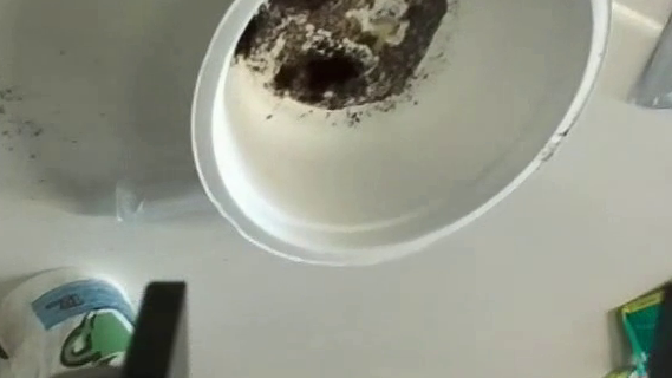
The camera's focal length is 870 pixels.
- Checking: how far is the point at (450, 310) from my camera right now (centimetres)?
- 47.8 centimetres
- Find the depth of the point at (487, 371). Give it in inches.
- 20.8 inches
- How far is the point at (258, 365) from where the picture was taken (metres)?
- 0.449 metres
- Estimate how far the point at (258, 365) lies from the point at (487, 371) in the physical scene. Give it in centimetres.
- 15.5 centimetres
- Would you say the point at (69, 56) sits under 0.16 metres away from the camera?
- No
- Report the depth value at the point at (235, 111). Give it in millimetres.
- 326 millimetres
